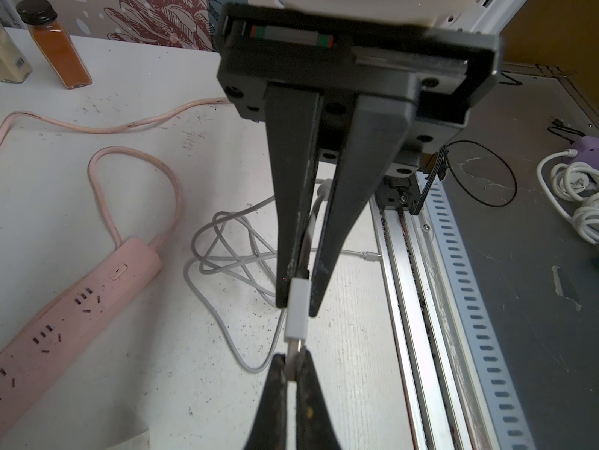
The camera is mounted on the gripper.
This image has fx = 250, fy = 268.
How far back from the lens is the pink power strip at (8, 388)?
221 millimeters.
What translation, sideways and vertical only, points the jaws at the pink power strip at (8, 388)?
243 millimeters to the left and 135 millimeters down, roughly.
